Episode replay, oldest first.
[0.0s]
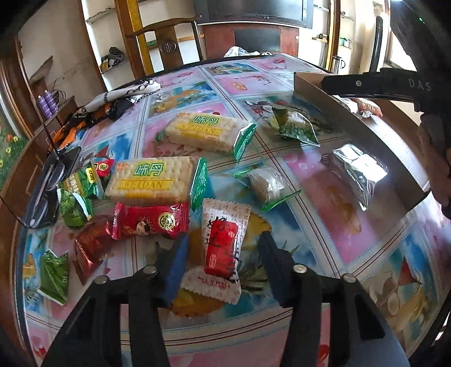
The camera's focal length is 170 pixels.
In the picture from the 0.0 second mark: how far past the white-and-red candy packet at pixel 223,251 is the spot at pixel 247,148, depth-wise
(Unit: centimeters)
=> 8.0
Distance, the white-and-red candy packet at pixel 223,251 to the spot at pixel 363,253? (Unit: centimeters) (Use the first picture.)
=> 12.0
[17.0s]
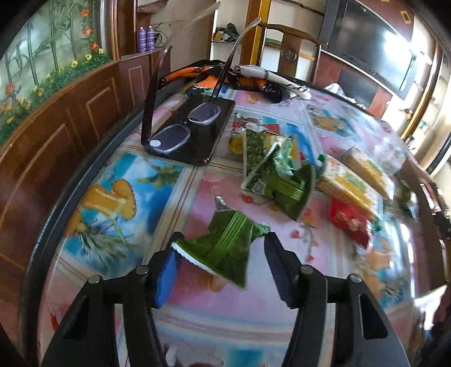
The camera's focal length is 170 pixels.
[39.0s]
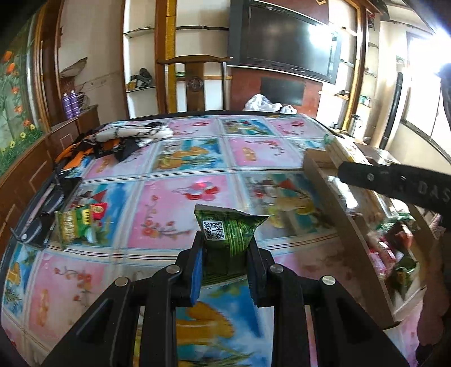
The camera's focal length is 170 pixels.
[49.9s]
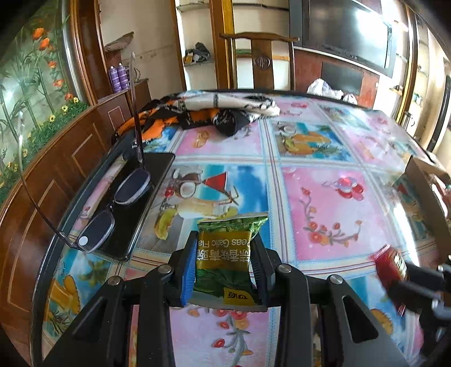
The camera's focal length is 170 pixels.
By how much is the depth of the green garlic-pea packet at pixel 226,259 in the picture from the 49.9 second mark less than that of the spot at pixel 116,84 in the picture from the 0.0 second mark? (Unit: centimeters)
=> 90.9
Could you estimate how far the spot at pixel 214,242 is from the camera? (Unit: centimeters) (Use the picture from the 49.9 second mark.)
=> 10.2
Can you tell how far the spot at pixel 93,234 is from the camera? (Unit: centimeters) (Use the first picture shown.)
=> 10.5
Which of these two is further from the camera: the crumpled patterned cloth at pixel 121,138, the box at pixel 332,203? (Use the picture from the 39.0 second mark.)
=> crumpled patterned cloth
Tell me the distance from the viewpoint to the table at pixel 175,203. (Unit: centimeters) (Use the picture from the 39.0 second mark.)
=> 22.0
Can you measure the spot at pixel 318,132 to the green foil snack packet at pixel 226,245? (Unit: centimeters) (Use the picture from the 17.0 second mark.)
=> 25.8
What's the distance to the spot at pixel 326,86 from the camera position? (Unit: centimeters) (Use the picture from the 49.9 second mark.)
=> 110.1
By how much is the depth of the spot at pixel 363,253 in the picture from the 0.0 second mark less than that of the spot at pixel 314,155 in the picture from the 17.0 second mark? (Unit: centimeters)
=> 10.4
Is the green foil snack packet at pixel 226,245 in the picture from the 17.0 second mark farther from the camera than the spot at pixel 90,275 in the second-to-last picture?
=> No
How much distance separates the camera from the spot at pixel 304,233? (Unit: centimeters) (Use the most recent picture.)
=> 14.7
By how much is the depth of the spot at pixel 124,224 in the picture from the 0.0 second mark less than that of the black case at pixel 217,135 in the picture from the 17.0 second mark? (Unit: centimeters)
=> 7.4
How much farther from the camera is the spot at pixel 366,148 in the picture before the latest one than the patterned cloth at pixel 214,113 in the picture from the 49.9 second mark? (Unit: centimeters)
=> 90.5
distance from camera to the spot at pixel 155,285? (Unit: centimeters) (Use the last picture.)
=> 6.6
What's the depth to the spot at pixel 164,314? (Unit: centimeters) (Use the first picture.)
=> 9.6
